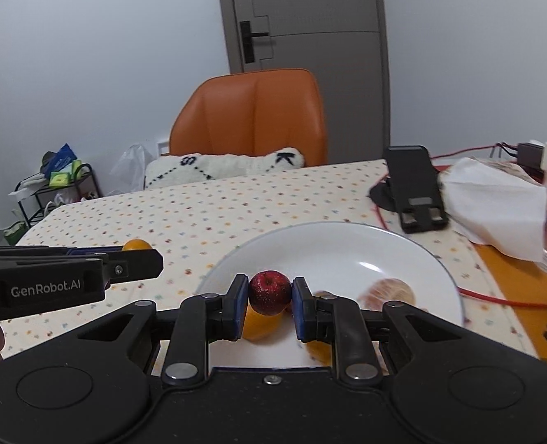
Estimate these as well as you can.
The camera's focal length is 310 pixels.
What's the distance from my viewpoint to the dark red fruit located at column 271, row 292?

13.0 cm

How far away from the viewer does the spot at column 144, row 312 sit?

8.4 cm

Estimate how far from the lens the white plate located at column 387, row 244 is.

27.1 cm

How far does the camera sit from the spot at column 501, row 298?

22.3 cm

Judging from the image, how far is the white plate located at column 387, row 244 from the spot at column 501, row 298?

12.8 cm

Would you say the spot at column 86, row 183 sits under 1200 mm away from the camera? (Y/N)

N

